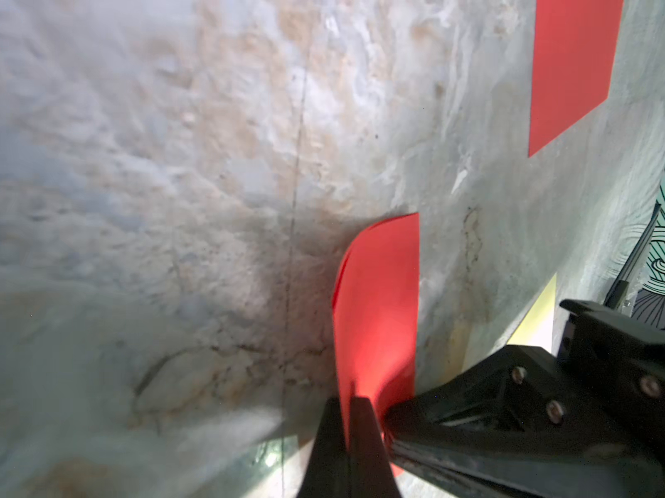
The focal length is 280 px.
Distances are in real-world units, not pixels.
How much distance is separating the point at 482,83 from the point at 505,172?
0.045 meters

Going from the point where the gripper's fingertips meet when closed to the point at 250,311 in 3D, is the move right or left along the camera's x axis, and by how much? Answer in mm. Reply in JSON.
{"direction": "left", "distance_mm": 26}

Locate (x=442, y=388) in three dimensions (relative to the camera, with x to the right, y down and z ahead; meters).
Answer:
(0.048, 0.058, 0.120)

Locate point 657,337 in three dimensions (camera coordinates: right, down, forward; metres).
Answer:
(0.119, 0.030, 0.096)

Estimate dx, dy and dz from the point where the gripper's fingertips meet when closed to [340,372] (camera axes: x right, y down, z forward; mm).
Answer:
(-2, -15, -5)

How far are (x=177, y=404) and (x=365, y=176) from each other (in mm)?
73

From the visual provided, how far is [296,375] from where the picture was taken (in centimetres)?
8.4

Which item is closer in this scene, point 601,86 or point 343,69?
point 343,69

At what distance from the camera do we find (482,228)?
0.428 feet

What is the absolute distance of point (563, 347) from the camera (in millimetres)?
123

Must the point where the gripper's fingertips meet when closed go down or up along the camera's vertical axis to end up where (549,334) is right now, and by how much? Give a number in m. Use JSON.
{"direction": "down", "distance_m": 0.021}

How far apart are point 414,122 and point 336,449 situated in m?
0.092

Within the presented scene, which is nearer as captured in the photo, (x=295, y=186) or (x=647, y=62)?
(x=295, y=186)

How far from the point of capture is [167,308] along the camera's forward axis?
6.1 centimetres

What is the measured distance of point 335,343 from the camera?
87 millimetres

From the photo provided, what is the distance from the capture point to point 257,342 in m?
0.075

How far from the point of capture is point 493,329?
0.545ft

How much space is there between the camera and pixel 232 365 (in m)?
0.072

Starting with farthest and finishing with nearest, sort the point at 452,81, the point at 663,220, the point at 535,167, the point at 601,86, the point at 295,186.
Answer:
the point at 663,220 → the point at 601,86 → the point at 535,167 → the point at 452,81 → the point at 295,186

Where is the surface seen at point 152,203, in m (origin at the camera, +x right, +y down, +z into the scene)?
(-0.034, -0.008, 0.055)

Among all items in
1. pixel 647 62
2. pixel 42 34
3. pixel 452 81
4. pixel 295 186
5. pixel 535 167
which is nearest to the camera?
pixel 42 34

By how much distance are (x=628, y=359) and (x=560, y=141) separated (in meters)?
0.122

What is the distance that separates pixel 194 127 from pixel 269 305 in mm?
41

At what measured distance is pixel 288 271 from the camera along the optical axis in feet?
0.246

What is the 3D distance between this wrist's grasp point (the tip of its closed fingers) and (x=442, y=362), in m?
0.067

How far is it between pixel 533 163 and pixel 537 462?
0.131 metres

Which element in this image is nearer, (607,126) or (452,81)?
(452,81)
